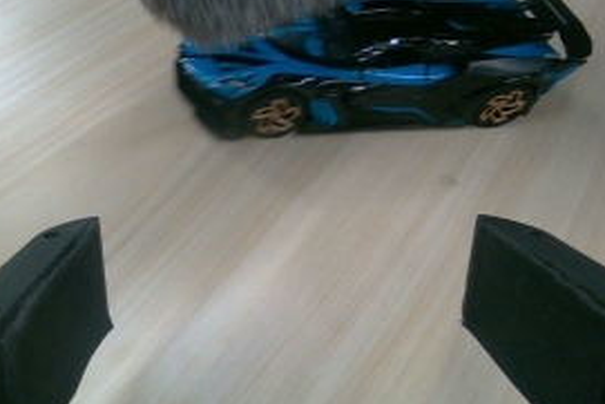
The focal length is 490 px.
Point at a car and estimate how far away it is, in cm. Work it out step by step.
Pixel: (440, 52)
Opposite edges: (193, 101), (580, 24)
Size in the image = √((580 - 193)² + (101 - 24)²) = 395 px
True size ≈ 15.0 cm
Distance from the camera = focal length × true size / size in the image = 490 × 15.0 / 395 = 18.6 cm
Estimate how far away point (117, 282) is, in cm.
14.5
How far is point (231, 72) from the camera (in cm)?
16.9
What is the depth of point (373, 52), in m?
0.170
